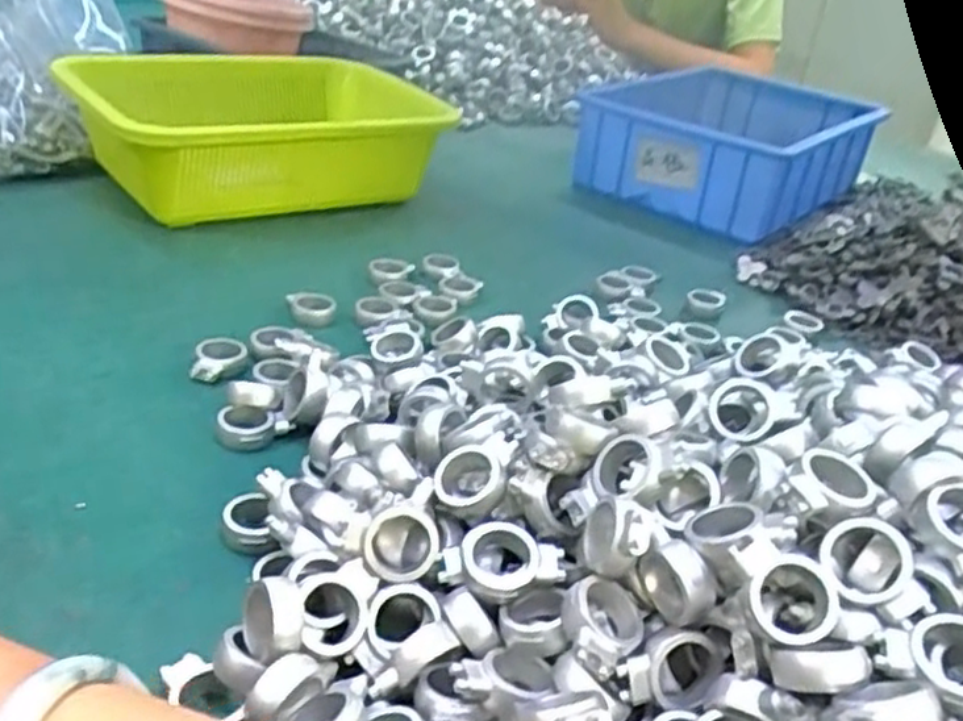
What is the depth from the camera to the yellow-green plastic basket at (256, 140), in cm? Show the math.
Opposite edges: (81, 120), (459, 120)
Physical size across the view ≈ 29.7 cm
Apparent size = 459 − 81 = 378 px
Focal length ≈ 890 px
Depth = focal length × physical size ÷ apparent size = 890 × 29.7 ÷ 378 = 69.9 cm
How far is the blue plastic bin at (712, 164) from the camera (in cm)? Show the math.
Opposite edges: (580, 105), (860, 173)
Physical size across the view ≈ 28.0 cm
Apparent size = √((860 − 580)² + (173 − 105)²) = 288 px
Depth = focal length × physical size ÷ apparent size = 890 × 28.0 ÷ 288 = 86.5 cm
